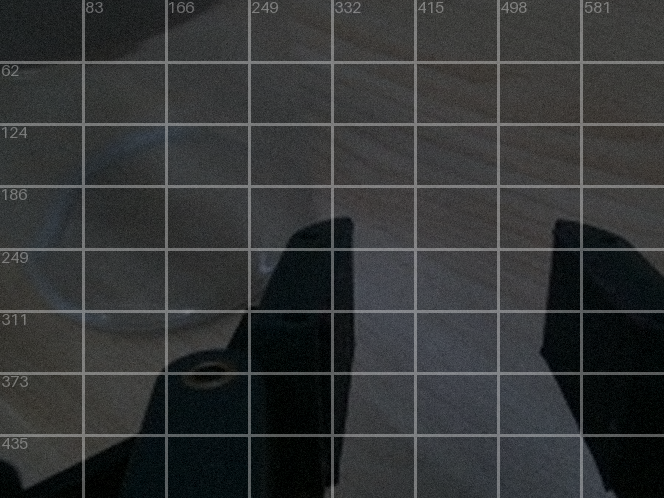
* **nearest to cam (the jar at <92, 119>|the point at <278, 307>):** The point at <278, 307>
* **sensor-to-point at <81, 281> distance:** 0.148 m
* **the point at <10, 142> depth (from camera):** 0.115 m
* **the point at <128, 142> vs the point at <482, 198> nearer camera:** The point at <128, 142>
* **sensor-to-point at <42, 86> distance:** 0.105 m
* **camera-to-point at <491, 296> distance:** 0.157 m
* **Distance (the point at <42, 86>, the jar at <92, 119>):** 0.009 m
